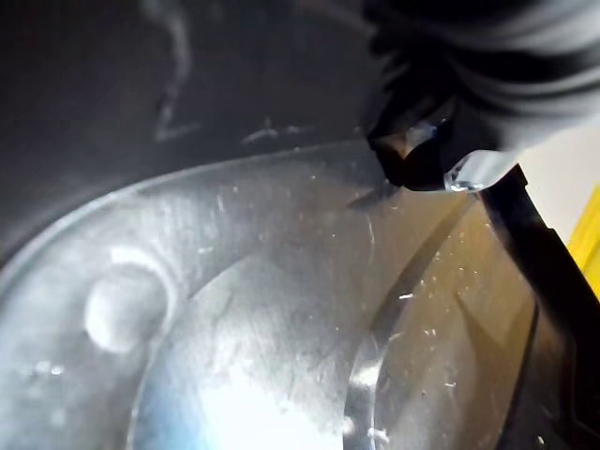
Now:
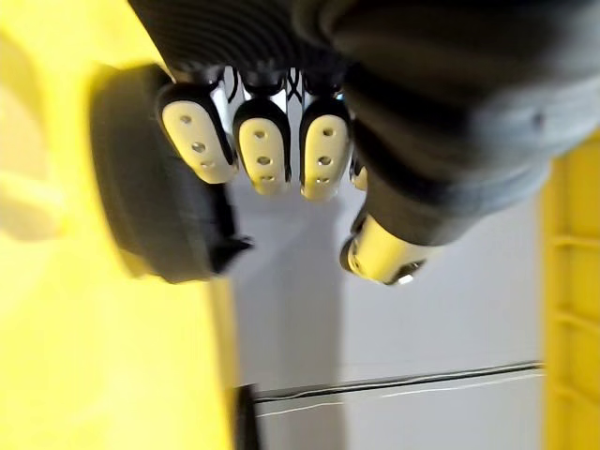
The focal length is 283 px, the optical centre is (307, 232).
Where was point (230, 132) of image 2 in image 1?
moved
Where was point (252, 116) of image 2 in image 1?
moved
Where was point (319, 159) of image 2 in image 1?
moved
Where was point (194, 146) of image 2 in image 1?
moved
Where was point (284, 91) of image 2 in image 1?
moved
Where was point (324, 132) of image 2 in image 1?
moved
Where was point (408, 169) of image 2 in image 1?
on the gripper
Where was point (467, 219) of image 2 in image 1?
moved
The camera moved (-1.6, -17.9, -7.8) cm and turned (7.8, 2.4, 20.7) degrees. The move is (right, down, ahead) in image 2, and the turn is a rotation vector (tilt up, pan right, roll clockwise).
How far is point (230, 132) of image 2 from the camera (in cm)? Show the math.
Match in image 1: it moved, so can't triangulate
Depth ~ 10.3 cm
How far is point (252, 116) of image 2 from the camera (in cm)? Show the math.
Match in image 1: it moved, so can't triangulate
Depth ~ 9.2 cm
